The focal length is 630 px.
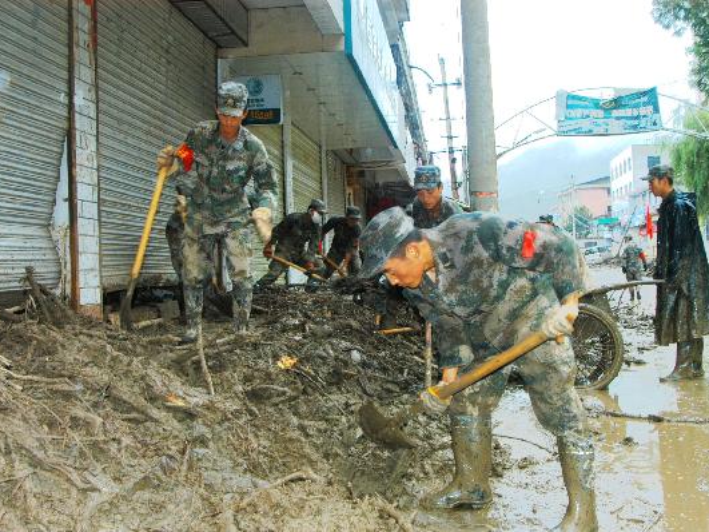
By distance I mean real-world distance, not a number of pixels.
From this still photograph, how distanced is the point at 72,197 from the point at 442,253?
12.5 ft

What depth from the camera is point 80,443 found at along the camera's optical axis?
2.77 metres

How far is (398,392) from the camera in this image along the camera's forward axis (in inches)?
193

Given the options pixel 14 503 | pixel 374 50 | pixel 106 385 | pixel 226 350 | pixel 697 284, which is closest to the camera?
pixel 14 503

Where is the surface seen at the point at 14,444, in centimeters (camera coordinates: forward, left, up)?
(259, 139, -73)

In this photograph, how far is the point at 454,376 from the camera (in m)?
3.04

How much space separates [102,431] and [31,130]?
121 inches

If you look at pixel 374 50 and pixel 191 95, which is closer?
pixel 191 95

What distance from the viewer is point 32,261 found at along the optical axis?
495 centimetres

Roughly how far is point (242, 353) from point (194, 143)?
5.94 feet

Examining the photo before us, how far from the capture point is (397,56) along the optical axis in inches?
820

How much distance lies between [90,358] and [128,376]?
29 centimetres

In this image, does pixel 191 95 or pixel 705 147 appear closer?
pixel 191 95

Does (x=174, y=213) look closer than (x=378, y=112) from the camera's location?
Yes

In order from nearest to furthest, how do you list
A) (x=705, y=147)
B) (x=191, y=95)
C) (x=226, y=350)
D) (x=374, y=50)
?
1. (x=226, y=350)
2. (x=191, y=95)
3. (x=374, y=50)
4. (x=705, y=147)

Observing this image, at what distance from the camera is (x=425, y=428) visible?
163 inches

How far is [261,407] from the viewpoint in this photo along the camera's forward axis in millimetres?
3820

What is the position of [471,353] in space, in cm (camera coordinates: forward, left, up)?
(309, -58, -43)

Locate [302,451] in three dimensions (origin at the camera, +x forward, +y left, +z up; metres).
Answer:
(3.37, 0.28, -0.99)

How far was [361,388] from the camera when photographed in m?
4.71

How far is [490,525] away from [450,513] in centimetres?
21

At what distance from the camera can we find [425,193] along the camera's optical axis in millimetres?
5459

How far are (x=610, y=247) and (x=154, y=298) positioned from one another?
2395 inches
